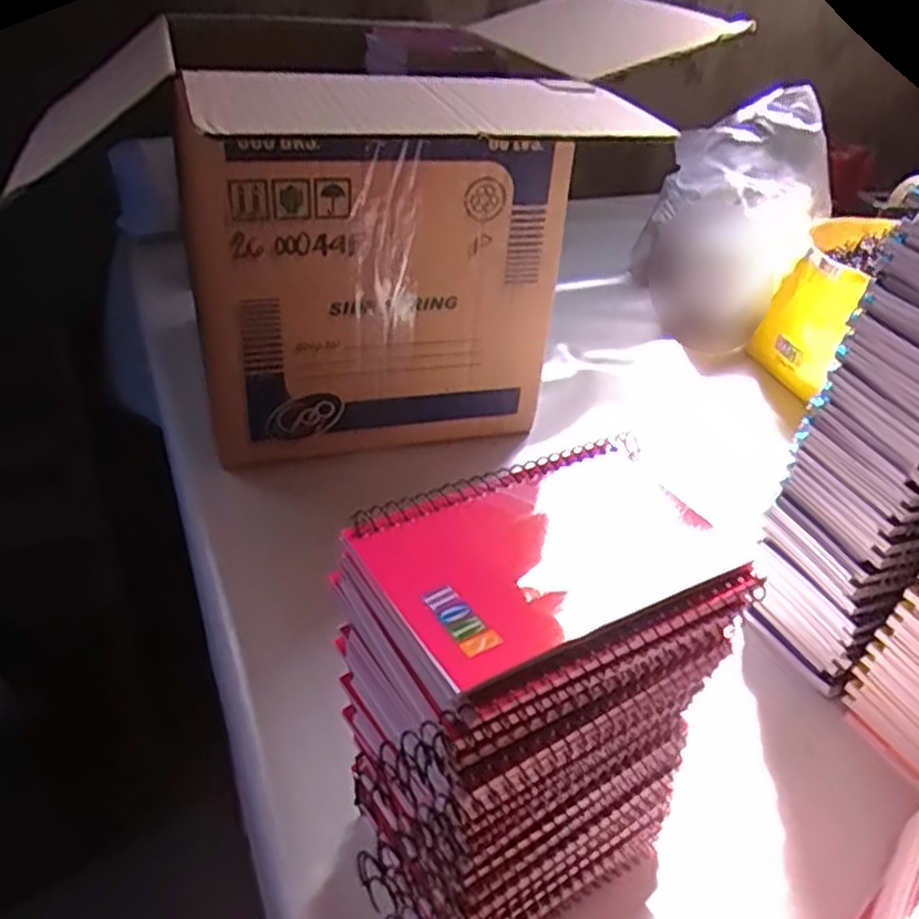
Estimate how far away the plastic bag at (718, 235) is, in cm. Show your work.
Endpoints: (811, 86), (658, 321)
Actual size ≈ 35.9 cm
Apparent size = sqrt((811 - 658)^2 + (321 - 86)^2) = 280 px
Focal length ≈ 770 px
Distance from the camera = focal length * actual size / apparent size = 770 * 35.9 / 280 = 98.7 cm
